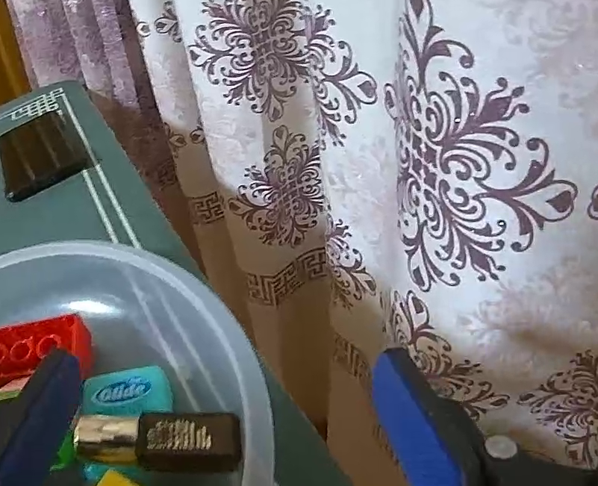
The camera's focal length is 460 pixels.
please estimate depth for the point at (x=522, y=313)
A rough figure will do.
21 centimetres.

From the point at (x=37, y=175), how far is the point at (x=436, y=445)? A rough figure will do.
38 centimetres.

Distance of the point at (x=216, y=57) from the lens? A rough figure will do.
36 centimetres.

